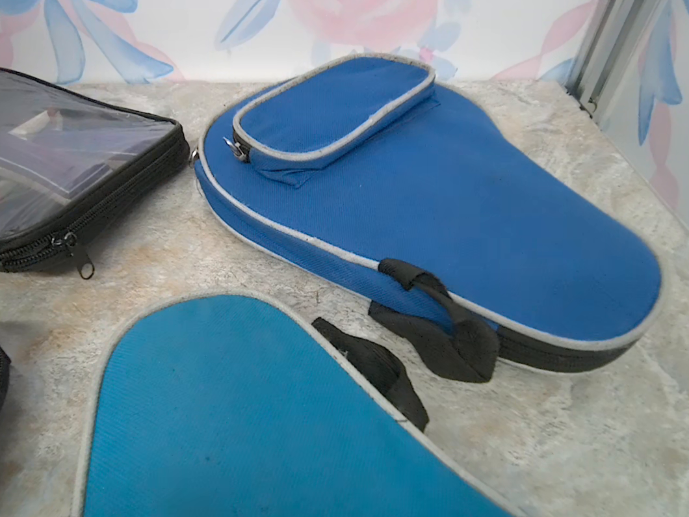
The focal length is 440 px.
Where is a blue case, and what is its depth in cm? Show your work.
Location: (357, 169)
Endpoints: (254, 95), (622, 351)
Apparent size = √((622 − 254)² + (351 − 95)²) = 448 px
Physical size ≈ 27.0 cm
Distance from the camera = focal length × physical size ÷ apparent size = 440 × 27.0 ÷ 448 = 26.5 cm
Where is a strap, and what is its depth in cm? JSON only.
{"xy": [461, 356], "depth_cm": 21.2}
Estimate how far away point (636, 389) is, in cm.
21.8
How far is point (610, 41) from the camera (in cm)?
42.7
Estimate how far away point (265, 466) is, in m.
0.16
